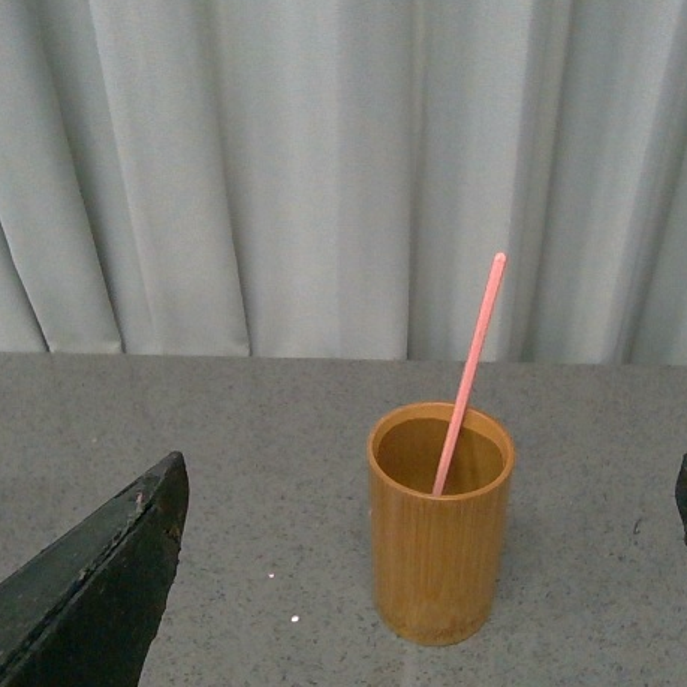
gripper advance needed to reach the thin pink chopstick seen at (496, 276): 0.246 meters.
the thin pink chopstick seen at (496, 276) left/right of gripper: Right.
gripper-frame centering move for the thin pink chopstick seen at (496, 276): Right 0.064 meters and down 0.076 meters.
